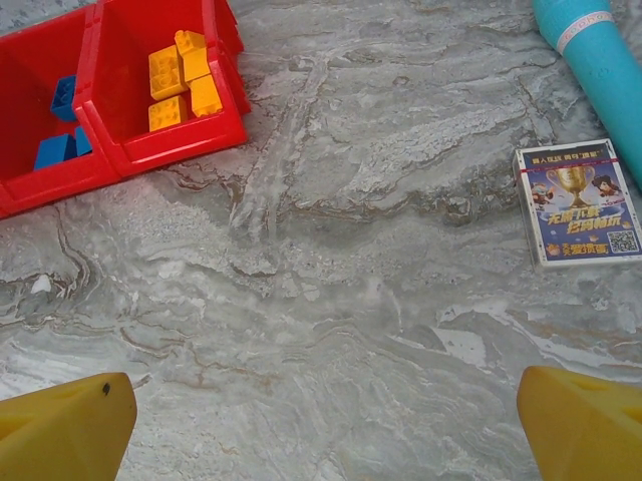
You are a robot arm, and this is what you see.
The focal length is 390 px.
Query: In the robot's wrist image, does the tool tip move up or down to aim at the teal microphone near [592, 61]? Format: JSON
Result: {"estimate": "up"}
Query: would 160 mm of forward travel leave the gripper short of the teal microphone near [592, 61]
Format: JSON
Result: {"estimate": true}
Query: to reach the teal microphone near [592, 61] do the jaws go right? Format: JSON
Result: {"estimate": true}
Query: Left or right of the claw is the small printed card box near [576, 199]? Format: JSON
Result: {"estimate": "right"}
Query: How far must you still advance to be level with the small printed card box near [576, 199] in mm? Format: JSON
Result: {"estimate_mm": 171}
